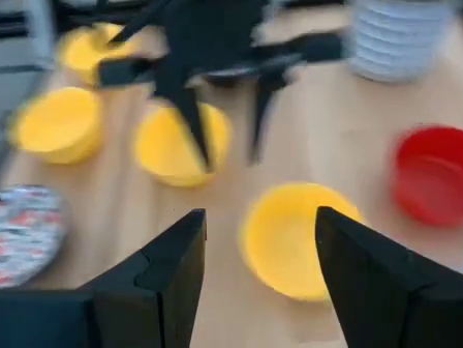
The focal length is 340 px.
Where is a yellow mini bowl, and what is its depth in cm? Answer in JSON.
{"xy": [57, 125], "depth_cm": 49.0}
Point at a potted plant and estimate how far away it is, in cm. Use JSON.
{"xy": [404, 4], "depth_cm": 39.5}
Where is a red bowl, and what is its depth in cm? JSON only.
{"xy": [450, 178], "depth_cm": 38.5}
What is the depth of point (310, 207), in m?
0.345
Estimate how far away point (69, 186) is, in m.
0.439
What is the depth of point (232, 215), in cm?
39.0
